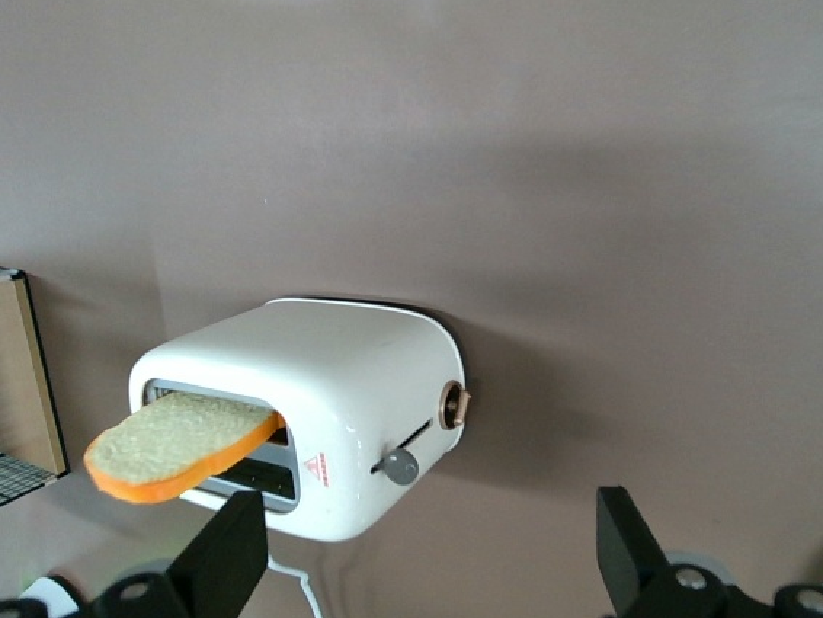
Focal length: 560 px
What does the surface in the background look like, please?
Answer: A plain, greyish-brown surface
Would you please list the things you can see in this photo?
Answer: I can see a white toaster with a slice of bread in it, a white cord, part of a wooden-looking box with black edges, a partly visible white and black object, and two black gripper fingers.
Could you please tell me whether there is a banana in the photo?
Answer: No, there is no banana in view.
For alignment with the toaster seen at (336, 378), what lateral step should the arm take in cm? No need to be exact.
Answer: For the toaster seen at (336, 378): 8cm to the left.
